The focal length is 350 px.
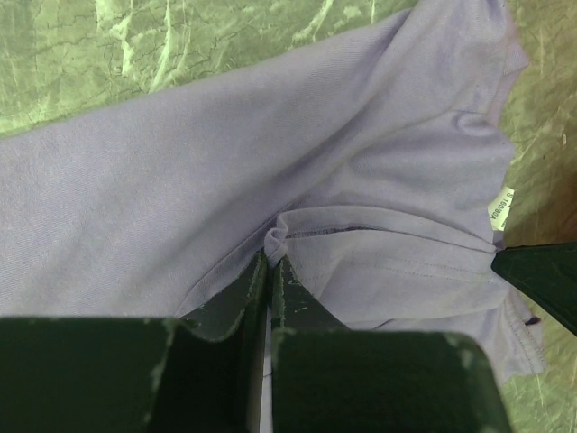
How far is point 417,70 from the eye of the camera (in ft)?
0.568

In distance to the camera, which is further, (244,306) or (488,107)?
(488,107)

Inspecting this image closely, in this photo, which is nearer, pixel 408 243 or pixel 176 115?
pixel 176 115

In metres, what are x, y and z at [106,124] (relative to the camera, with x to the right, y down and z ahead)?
(-0.071, -0.037, 0.139)

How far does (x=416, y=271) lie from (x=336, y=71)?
0.113 metres

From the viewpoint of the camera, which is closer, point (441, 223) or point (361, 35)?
point (361, 35)

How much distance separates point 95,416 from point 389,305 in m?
0.180

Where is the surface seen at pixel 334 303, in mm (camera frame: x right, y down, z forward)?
(24, 43, 180)

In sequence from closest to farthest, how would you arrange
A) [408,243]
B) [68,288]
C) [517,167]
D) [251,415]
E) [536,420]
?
[251,415]
[68,288]
[408,243]
[517,167]
[536,420]

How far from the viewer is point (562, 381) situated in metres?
0.280

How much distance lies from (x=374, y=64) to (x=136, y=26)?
0.105 m

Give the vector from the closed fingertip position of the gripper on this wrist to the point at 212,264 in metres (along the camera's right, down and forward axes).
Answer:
(-0.029, 0.003, 0.013)

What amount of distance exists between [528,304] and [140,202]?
26.1cm

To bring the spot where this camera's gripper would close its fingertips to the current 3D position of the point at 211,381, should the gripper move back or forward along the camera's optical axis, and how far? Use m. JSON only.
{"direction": "back", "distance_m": 0.099}

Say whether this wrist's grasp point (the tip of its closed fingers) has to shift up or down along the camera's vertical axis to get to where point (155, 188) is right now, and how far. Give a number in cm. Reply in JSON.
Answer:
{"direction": "up", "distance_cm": 3.0}

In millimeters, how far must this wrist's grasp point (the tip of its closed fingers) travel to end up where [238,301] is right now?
59

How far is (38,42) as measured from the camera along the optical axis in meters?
0.132

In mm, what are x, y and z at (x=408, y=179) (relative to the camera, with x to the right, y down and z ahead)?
(63, -21, 183)

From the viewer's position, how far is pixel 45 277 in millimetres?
139

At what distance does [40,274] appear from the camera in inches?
5.43

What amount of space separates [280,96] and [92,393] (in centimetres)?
14.4

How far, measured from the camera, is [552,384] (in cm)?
27.7

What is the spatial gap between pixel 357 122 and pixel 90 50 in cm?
11.7

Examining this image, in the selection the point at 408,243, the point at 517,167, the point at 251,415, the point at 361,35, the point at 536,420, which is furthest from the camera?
the point at 536,420

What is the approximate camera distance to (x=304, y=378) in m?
0.031

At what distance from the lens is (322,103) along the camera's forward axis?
16.1 cm

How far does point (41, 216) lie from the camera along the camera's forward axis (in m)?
0.136
